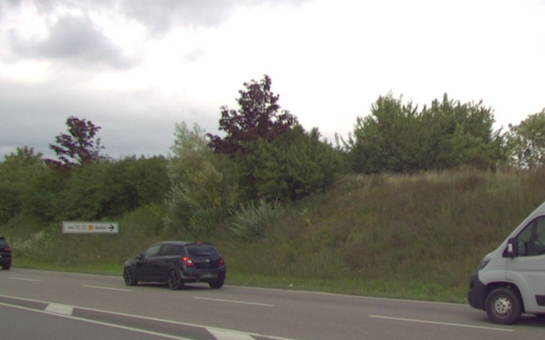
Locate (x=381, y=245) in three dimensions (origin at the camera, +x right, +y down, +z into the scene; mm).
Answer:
(4056, 2701, 22814)

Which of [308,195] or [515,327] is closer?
[515,327]

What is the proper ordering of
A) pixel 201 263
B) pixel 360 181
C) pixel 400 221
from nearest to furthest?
pixel 201 263, pixel 400 221, pixel 360 181

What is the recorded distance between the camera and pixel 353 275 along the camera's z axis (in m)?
21.8

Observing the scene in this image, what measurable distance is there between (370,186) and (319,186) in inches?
101

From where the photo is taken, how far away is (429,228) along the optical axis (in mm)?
22124

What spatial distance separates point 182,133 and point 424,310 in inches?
924

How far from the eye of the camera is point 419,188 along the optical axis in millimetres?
26658

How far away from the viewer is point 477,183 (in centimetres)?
2433

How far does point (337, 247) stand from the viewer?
2452cm

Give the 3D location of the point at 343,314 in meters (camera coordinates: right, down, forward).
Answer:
(1.46, 2.88, 12.63)

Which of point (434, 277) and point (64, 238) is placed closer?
point (434, 277)

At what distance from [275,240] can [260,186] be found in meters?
4.66

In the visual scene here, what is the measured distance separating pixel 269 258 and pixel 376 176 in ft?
35.6

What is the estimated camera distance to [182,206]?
3284 cm

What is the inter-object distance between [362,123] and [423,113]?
6.87m

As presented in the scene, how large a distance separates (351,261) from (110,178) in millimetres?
23719

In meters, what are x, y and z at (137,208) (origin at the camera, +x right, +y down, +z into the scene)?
(-8.76, 2.57, 42.83)

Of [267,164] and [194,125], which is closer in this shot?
[267,164]

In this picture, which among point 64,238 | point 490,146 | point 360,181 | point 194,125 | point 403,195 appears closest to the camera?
point 403,195

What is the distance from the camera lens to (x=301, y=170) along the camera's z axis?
1197 inches

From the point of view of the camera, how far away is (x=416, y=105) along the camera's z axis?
41757 mm

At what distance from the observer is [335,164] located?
31.2 m
